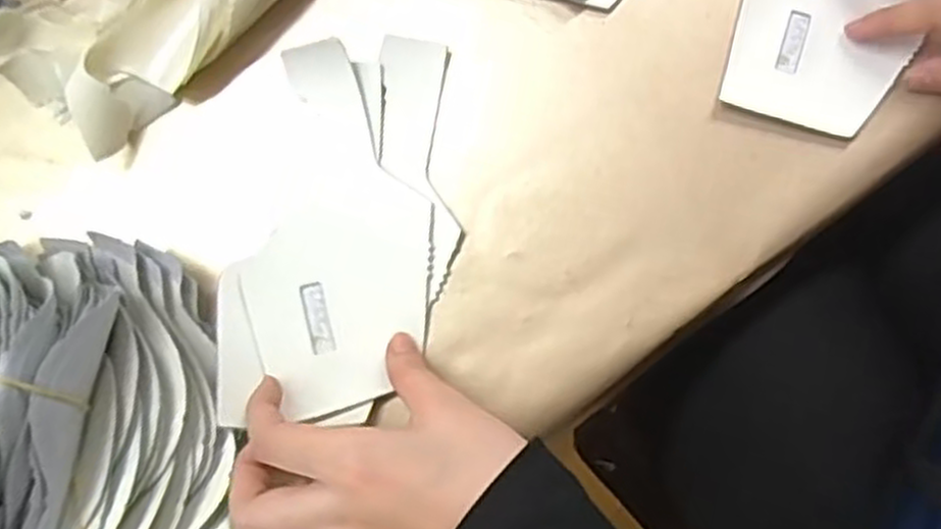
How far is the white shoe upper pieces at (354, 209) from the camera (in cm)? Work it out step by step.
Opposite edges: (400, 35), (293, 421)
Physical size ≈ 19.5 cm
Size in the image = sqrt((400 - 293)^2 + (421 - 35)^2) = 401 px
Focal length ≈ 800 px
Depth = focal length * physical size / size in the image = 800 * 19.5 / 401 = 38.9 cm
